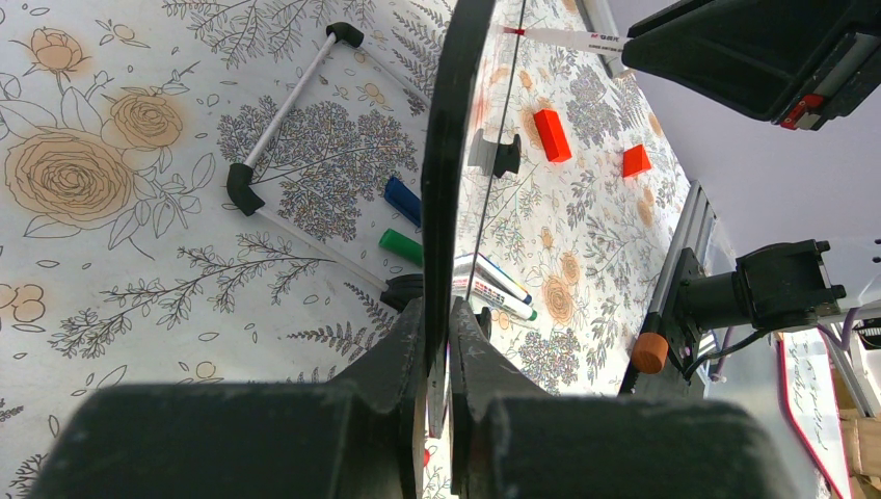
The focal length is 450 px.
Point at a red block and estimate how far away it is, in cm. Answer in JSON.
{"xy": [549, 125], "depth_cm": 43.2}
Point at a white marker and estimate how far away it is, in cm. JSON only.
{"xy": [500, 300], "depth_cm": 31.8}
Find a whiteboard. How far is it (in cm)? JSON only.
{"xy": [805, 374], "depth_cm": 87.3}
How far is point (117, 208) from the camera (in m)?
0.182
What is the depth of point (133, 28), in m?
0.206
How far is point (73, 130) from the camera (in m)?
0.179
